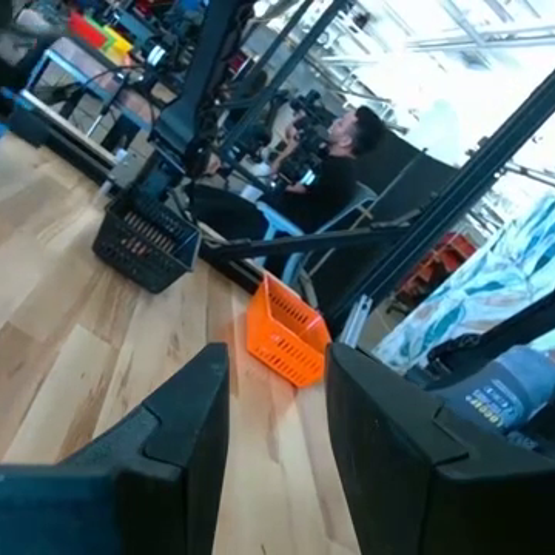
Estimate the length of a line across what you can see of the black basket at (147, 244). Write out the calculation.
Real size ≈ 10.4 cm
Edge pixels: (106, 214), (189, 270)
Size in the image = √((189 - 106)² + (270 - 214)²) = 100 px
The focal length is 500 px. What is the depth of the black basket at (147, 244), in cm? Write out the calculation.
Depth = focal length × real size / size in the image = 500 × 10.4 / 100 = 52.0 cm
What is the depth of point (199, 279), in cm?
69.5
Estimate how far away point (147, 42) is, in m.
1.84
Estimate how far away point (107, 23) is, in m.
1.95
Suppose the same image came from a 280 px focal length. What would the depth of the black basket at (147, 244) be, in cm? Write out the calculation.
Depth = focal length × real size / size in the image = 280 × 10.4 / 100 = 29.1 cm
